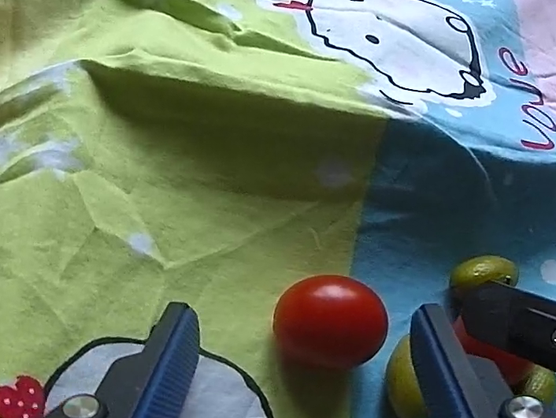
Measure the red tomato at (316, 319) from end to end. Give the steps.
Actual size ≈ 3.2 cm
Edge pixels: (274, 313), (387, 329)
Apparent size = √((387 - 274)² + (329 - 313)²) = 114 px
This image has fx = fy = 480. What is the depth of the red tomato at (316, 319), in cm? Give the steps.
Depth = focal length · actual size / apparent size = 480 · 3.2 / 114 = 13.5 cm
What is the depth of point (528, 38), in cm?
28.6
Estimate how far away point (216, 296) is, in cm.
13.7
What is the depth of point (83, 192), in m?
0.12
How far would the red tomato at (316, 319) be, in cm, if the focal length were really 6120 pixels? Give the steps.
Depth = focal length · actual size / apparent size = 6120 · 3.2 / 114 = 171.8 cm
